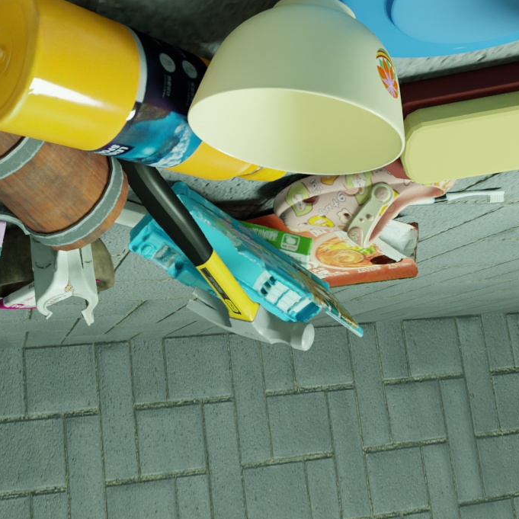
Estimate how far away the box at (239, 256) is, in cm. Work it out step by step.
Edges: (183, 204), (362, 328)
Actual size across the view ≈ 23.3 cm
Apparent size = √((362 − 183)² + (328 − 204)²) = 218 px
Focal length ≈ 700 px
Depth = focal length × actual size ÷ apparent size = 700 × 23.3 ÷ 218 = 74.8 cm
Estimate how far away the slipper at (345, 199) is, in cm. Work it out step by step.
Edges: (273, 202), (455, 183)
Actual size across the view ≈ 19.5 cm
Apparent size = √((455 − 273)² + (202 − 183)²) = 183 px
Depth = focal length × actual size ÷ apparent size = 700 × 19.5 ÷ 183 = 74.6 cm
